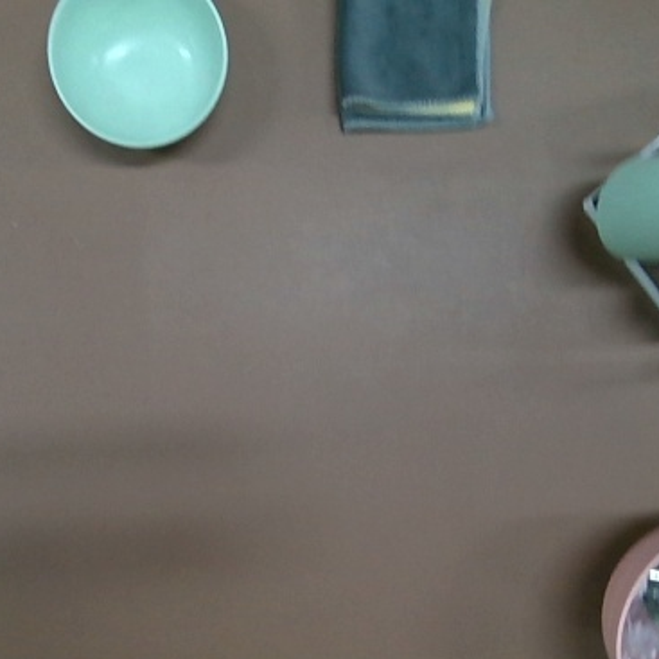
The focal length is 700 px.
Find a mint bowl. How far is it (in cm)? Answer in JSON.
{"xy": [137, 67], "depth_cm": 55.8}
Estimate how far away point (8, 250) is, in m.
0.589
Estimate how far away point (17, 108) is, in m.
0.572
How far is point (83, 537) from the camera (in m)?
0.625
